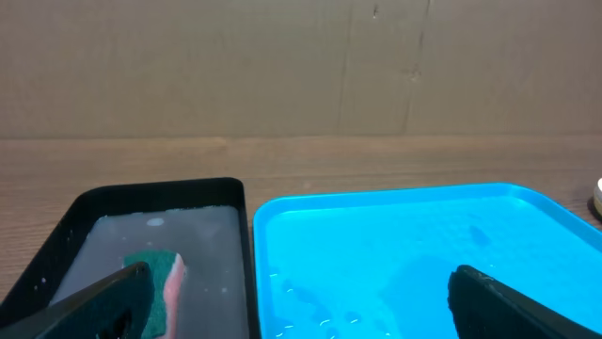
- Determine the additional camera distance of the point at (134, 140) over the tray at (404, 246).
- By about 223 millimeters.
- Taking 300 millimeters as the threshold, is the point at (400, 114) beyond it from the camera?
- Yes.
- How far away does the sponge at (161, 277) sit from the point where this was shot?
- It's roughly 265 millimeters from the lens.
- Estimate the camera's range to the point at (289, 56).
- Around 555 millimeters.
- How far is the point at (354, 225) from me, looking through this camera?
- The camera is 379 millimeters from the point at (354, 225).
